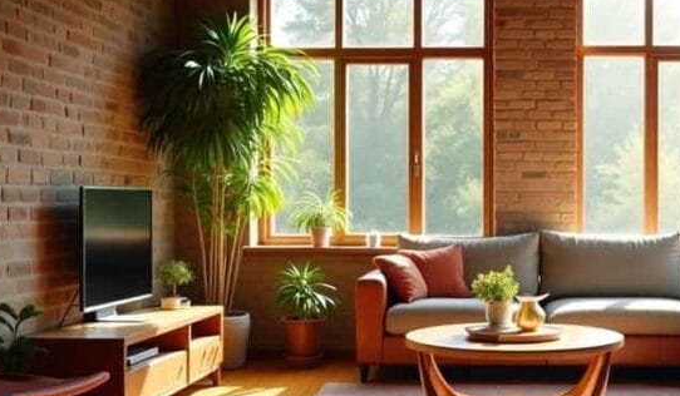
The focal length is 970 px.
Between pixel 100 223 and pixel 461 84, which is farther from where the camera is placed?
pixel 461 84

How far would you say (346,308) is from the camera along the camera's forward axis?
704 cm

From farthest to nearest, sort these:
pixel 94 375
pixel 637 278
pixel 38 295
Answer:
pixel 637 278 > pixel 38 295 > pixel 94 375

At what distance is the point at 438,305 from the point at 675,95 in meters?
2.53

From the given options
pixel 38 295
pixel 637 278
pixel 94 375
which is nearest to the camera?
pixel 94 375

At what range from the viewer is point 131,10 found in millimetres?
6388

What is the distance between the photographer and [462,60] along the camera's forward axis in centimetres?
714

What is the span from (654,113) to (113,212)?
3.89m

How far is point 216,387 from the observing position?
5.93 meters

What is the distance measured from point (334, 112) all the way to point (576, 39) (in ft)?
6.07

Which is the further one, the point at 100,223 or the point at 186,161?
the point at 186,161

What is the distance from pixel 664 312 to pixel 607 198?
1.43 meters

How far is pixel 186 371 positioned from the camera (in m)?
5.47

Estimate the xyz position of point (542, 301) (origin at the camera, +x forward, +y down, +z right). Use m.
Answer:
(6.33, 0.69, 1.35)

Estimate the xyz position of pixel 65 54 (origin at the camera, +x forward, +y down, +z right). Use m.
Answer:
(5.43, -0.77, -1.46)

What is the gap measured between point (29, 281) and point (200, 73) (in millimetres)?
1896

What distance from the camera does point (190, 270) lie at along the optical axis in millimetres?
6968

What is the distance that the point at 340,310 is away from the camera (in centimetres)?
704

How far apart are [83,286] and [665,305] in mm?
3425

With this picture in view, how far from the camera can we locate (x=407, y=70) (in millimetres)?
7194

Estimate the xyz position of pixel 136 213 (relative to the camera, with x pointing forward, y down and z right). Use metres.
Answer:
(5.68, 0.09, -1.15)

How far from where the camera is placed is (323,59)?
7.25 m

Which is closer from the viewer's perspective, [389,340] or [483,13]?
[389,340]
